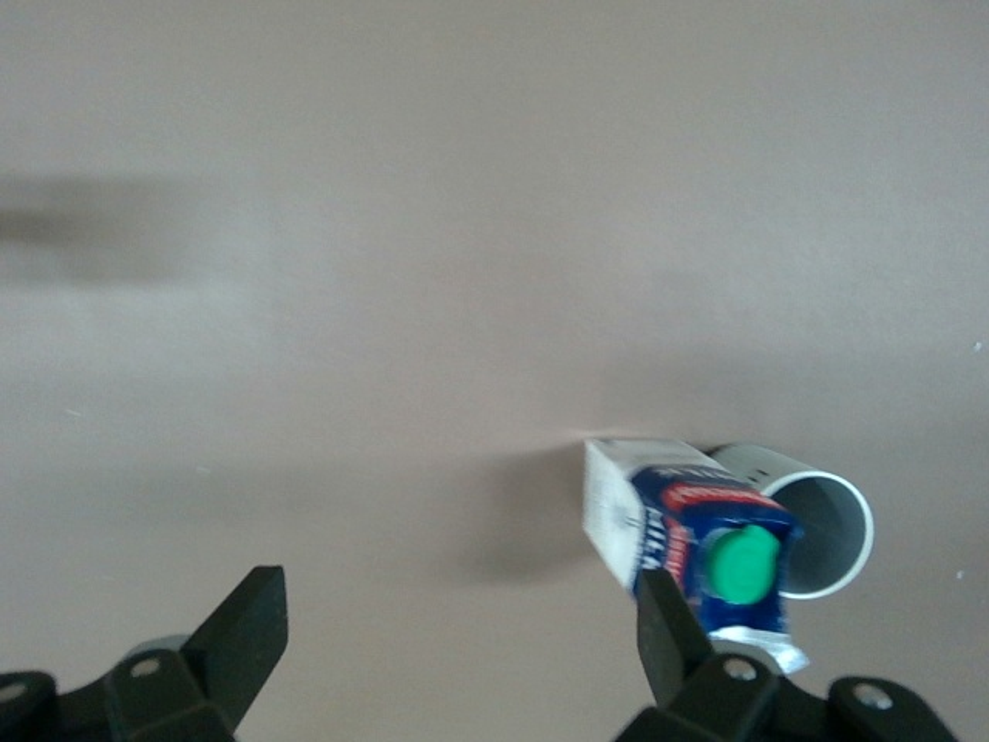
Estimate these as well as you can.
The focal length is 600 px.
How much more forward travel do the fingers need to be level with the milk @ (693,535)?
10.5 cm

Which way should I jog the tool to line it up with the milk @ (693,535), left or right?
right

